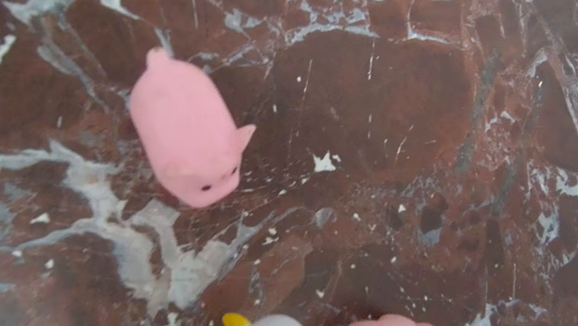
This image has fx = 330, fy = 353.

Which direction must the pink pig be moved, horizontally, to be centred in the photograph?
right
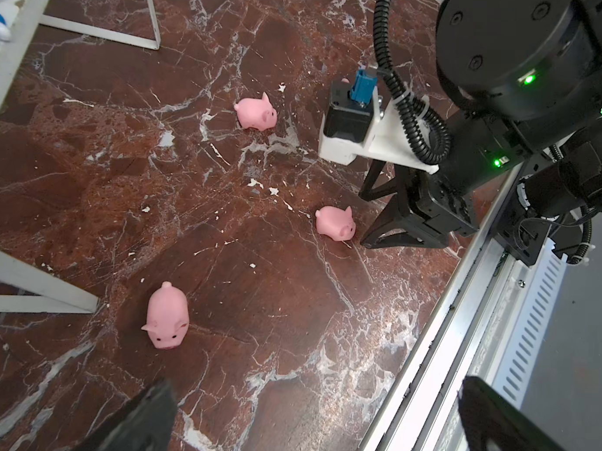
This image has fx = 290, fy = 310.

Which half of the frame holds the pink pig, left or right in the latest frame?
left
